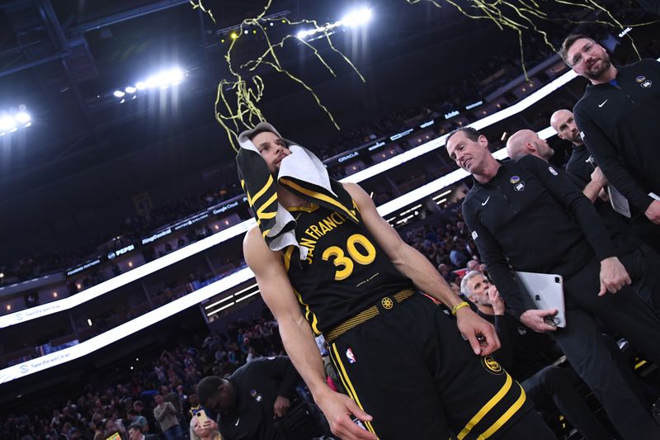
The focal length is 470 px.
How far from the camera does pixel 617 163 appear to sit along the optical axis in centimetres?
308

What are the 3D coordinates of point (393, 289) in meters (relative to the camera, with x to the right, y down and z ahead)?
(0.27, 0.30, 2.03)

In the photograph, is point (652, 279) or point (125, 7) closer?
point (652, 279)

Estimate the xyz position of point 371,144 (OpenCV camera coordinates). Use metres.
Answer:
(2.47, -4.50, 27.67)

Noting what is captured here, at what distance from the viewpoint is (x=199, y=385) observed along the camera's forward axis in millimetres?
3539

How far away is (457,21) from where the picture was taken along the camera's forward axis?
2836cm

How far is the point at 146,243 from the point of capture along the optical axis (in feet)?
75.5

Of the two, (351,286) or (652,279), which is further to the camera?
(652,279)

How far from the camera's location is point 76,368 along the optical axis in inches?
822

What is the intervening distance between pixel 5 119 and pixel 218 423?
18004mm

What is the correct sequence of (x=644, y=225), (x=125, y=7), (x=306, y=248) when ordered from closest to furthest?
(x=306, y=248)
(x=644, y=225)
(x=125, y=7)

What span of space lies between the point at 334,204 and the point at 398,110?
3119 centimetres

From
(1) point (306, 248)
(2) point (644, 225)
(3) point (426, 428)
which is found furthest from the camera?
(2) point (644, 225)

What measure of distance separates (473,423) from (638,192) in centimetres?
204

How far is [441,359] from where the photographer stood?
6.09ft

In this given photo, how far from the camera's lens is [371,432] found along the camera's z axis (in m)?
1.69

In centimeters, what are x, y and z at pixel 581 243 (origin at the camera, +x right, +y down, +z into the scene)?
(150, 14, 278)

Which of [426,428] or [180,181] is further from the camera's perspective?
[180,181]

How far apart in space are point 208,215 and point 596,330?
74.6 ft

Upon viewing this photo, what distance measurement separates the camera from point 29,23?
529 inches

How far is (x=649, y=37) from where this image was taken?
27078 mm

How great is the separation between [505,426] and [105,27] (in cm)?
1797

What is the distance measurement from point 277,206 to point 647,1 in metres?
4.00
